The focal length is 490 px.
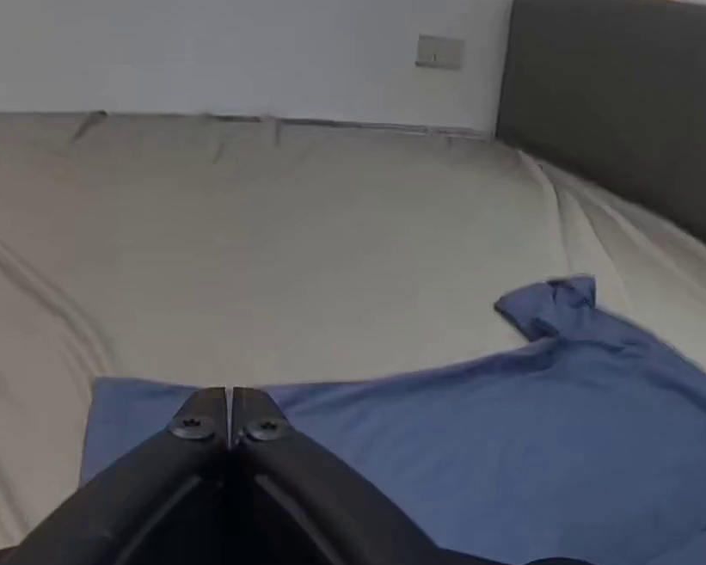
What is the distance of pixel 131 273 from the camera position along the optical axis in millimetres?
579

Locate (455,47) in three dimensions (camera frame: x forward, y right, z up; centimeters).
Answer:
(145.5, 36.3, 73.1)

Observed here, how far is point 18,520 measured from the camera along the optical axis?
0.904ft

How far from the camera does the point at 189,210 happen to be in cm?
76.5

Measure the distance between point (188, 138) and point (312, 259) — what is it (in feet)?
2.037

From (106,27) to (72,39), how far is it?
0.340ft

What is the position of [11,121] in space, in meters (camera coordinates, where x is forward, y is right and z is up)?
(1.034, -0.907, 0.409)

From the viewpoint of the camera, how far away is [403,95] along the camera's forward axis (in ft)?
4.861

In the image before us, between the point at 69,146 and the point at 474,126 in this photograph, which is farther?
the point at 474,126

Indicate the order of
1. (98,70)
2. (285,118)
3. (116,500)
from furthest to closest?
1. (285,118)
2. (98,70)
3. (116,500)

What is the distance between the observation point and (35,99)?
3.619ft

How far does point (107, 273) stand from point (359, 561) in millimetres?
589

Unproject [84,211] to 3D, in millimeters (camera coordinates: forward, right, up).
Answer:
(694, -426, 103)

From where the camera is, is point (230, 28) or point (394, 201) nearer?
point (394, 201)

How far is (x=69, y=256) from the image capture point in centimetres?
57.6

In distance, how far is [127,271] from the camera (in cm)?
58.1

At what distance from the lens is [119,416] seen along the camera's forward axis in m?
0.386

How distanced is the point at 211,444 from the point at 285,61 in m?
1.393

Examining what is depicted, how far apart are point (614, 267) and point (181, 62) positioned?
117.5cm

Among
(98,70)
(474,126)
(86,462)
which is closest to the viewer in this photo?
(86,462)

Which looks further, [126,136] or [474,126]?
[474,126]

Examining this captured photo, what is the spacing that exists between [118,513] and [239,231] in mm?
691

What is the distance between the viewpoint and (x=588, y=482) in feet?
1.353
